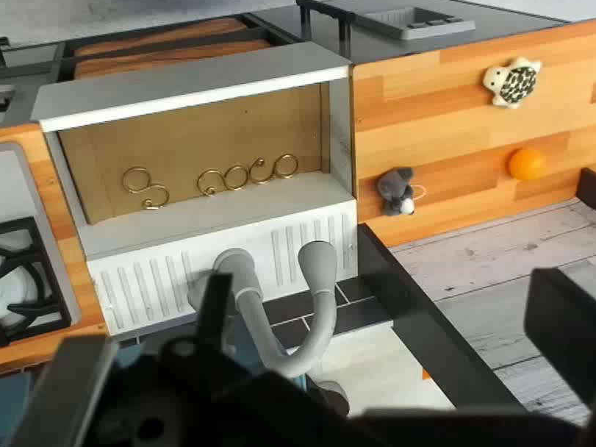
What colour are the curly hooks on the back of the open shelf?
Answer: Gold
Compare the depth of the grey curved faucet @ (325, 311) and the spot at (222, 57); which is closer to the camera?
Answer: the grey curved faucet @ (325, 311)
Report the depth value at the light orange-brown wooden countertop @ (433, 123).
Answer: 64.4 centimeters
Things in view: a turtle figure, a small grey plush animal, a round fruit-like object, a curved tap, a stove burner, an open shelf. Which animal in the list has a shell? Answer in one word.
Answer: Turtle
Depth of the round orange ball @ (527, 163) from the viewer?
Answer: 70.5 centimeters
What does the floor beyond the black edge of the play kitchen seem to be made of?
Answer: It seems to be made of pale wooden planks, or something printed to look like them.
